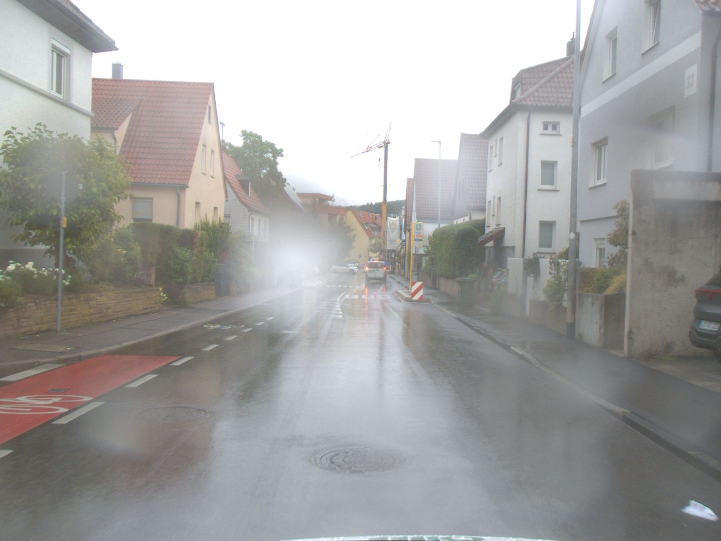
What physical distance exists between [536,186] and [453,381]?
8.85 metres

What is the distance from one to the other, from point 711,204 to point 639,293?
5.84 ft

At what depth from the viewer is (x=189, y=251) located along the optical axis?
84.6 ft

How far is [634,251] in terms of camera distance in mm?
11428

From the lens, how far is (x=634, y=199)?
452 inches

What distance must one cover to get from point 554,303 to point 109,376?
969 centimetres

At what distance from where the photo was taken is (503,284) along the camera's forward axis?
22872mm

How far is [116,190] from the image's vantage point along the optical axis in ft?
54.6

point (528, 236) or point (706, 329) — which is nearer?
point (706, 329)

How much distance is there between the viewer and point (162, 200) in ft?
105

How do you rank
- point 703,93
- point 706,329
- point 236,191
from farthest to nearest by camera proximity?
point 236,191 → point 703,93 → point 706,329

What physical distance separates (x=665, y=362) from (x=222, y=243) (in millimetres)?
24796

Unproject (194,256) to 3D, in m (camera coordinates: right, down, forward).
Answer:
(-5.79, -0.47, 25.72)

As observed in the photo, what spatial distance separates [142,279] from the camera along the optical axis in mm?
20564

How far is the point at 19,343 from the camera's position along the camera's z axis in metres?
12.3

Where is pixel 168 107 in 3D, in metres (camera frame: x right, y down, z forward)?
(-9.08, -7.35, 34.80)

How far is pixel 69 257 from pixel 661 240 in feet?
41.7

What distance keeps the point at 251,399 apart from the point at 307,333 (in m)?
41.0

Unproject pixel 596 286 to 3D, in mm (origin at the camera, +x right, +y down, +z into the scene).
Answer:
(4585, 299, 13965)

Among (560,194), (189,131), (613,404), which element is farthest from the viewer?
(189,131)

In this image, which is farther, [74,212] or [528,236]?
[528,236]

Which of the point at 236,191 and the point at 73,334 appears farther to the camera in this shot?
the point at 236,191

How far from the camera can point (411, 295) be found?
104 ft
